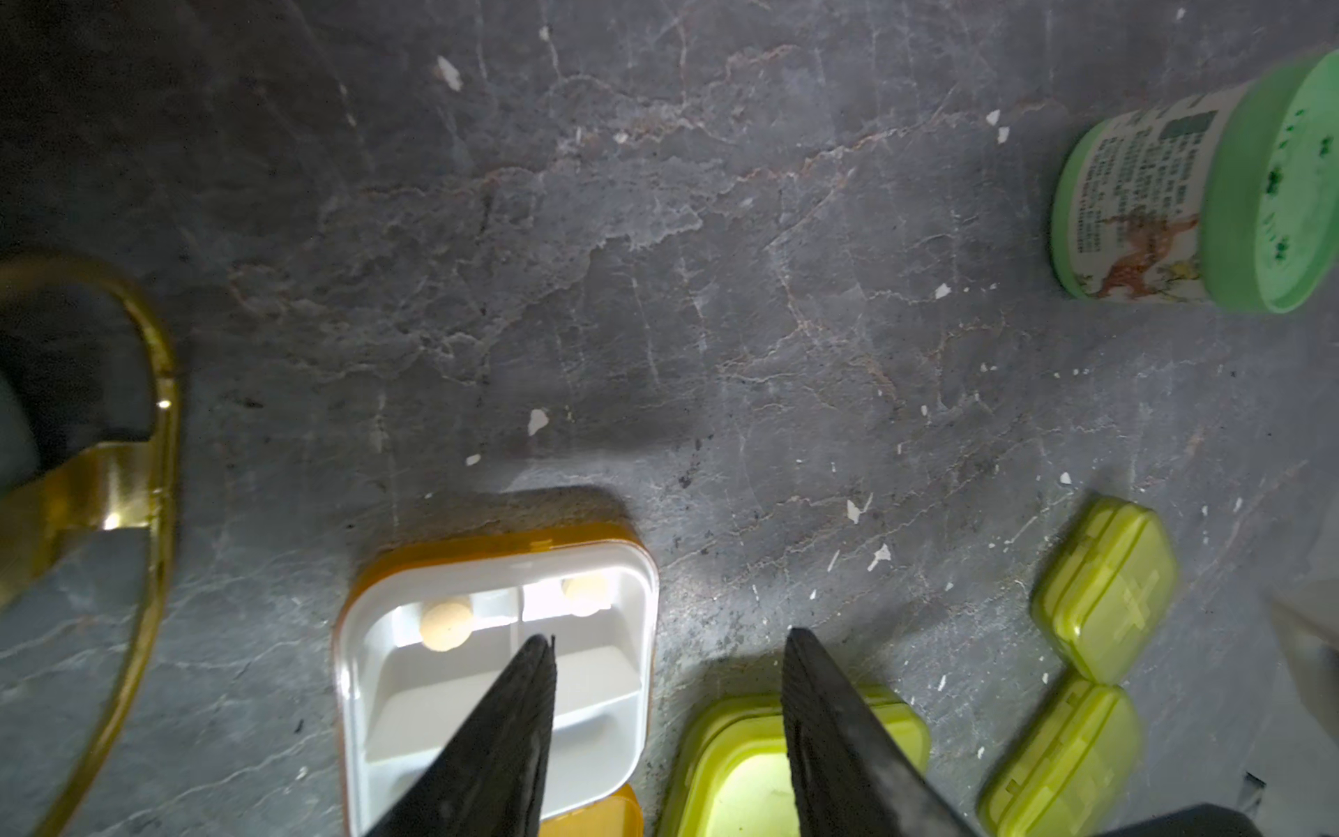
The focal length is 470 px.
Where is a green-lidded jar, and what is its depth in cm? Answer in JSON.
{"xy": [1197, 196], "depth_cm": 13.5}
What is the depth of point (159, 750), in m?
0.093
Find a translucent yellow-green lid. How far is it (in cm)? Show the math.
Pixel: (1109, 585)
Edges: (1066, 655), (1156, 516)
Apparent span = sqrt((1156 - 1066)**2 + (655 - 516)**2) = 166 px
Actual span ~ 7.0 cm
Distance from the camera = focal length * actual span / apparent span = 470 * 7.0 / 166 = 19.8 cm
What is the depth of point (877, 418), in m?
0.154
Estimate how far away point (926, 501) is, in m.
0.173
